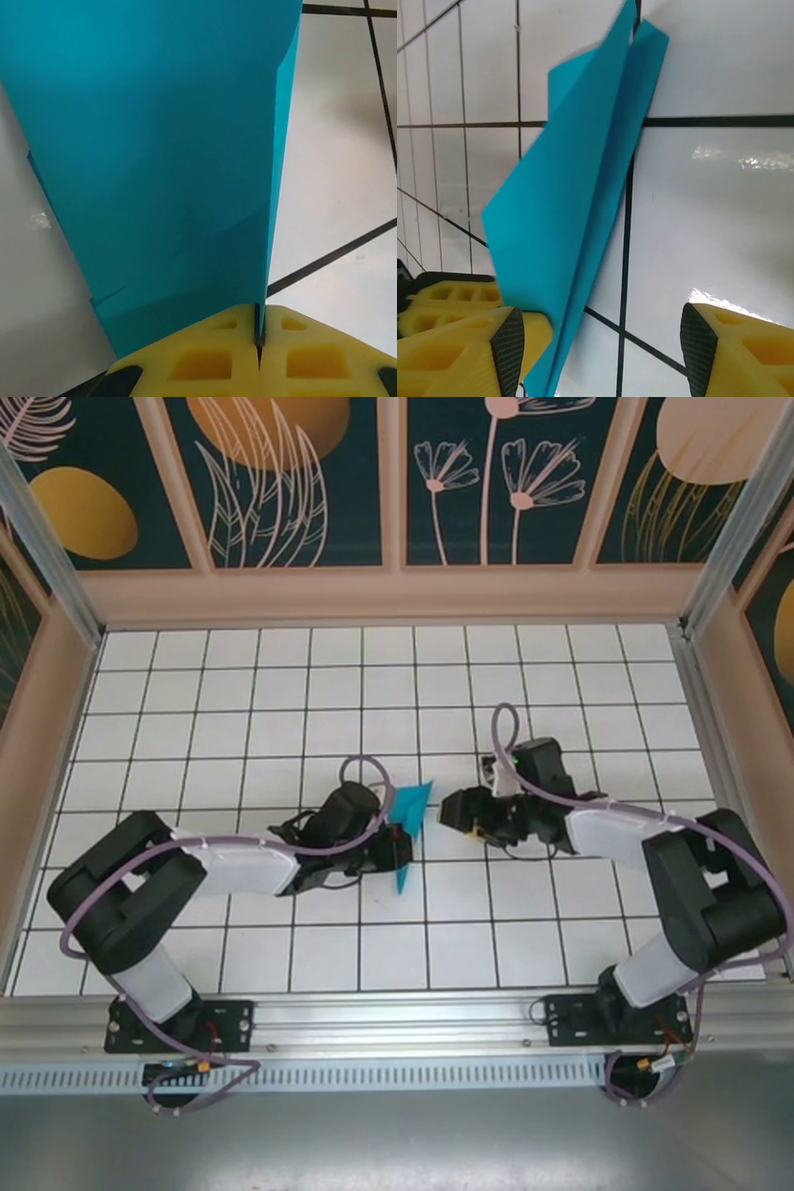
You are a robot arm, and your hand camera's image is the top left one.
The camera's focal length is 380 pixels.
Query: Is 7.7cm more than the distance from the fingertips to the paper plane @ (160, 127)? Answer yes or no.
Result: Yes
